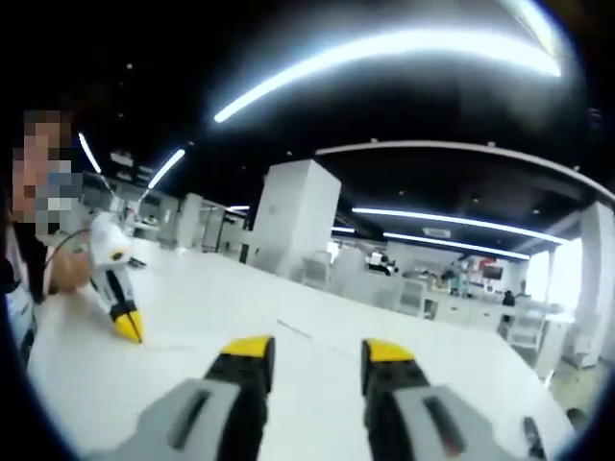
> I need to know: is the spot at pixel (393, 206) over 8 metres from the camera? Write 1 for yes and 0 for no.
0
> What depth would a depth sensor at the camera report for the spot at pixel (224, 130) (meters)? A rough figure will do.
Maybe 2.6 metres.
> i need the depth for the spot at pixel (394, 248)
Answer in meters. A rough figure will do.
Its depth is about 5.2 metres.
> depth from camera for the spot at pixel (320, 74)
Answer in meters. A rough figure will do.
About 1.5 metres.
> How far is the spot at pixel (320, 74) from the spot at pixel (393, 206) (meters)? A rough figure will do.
About 3.3 metres apart.
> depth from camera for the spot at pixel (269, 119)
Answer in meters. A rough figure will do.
I'd say 2.3 metres.
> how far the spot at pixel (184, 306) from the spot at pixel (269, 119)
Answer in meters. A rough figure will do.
Looks like 2.7 metres.
